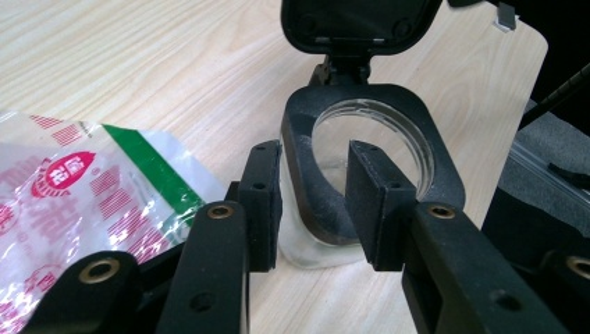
Estimate the distance that separates the point at (x=14, y=148) and the point at (x=568, y=242). Use millimeters. Leave out the unit. Answer: 483
Find the distance between the point at (x=525, y=185) and the camera. Use millimeters. Leave out the unit. Answer: 1072
Work out how far the point at (x=568, y=242) is from the camera's viewpoint. Use millimeters. Leave out the unit. Answer: 331
Report the depth value at the point at (x=199, y=320). Use millimeters. Leave out the unit. Answer: 45
